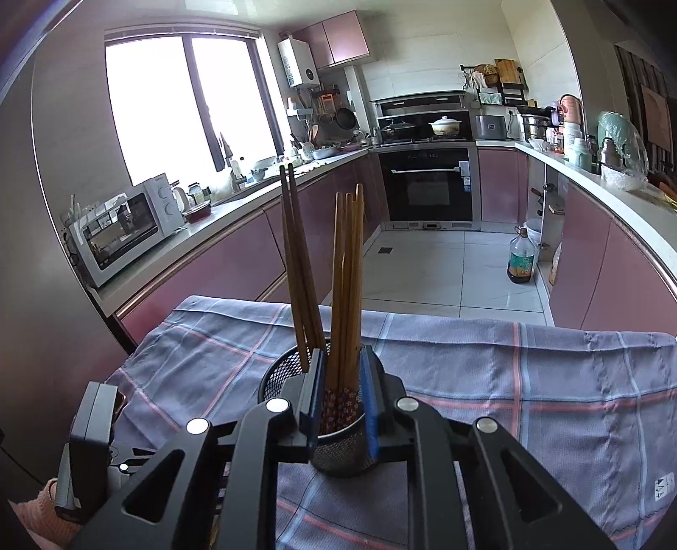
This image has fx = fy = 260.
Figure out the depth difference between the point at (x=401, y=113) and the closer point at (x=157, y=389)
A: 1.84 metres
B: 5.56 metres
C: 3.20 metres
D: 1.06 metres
A
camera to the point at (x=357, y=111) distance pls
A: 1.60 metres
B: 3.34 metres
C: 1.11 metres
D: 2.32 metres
D
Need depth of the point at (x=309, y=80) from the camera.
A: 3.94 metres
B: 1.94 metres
B
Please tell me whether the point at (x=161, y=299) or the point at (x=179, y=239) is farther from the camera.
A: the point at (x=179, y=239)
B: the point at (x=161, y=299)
A
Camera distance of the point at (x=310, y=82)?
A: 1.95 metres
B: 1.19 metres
A
